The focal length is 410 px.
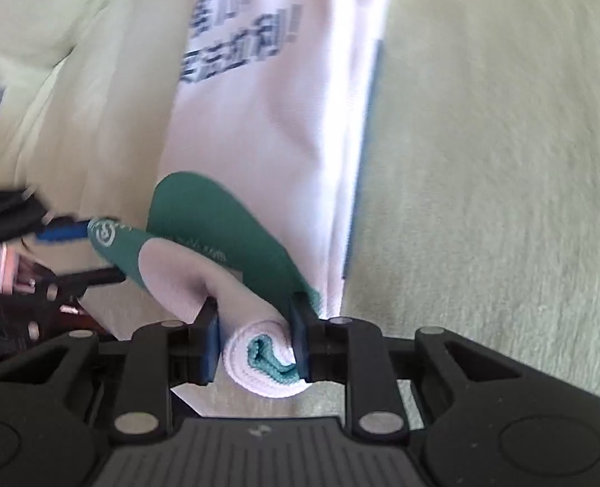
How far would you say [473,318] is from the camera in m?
0.168

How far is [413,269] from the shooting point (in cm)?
19.0

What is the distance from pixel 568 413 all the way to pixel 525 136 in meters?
0.130

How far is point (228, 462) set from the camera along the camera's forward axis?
0.052m

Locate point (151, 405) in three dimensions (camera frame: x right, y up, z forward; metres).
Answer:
(-0.023, -0.027, 0.062)

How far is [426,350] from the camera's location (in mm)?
85

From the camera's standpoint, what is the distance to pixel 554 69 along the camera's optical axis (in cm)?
14.2

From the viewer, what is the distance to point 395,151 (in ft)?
0.646

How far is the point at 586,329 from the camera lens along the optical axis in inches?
5.21

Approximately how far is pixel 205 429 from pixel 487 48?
18.6 centimetres

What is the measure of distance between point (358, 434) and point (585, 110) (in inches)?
5.97

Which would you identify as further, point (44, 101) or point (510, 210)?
point (44, 101)

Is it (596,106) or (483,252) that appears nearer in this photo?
(596,106)

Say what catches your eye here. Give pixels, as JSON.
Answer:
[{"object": "bag", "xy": [263, 370]}]

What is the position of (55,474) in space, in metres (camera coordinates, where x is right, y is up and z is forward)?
(-0.031, -0.032, 0.043)

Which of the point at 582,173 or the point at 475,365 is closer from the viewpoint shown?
the point at 475,365

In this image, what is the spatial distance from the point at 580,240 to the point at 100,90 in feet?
2.159

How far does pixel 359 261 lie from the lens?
0.210 metres
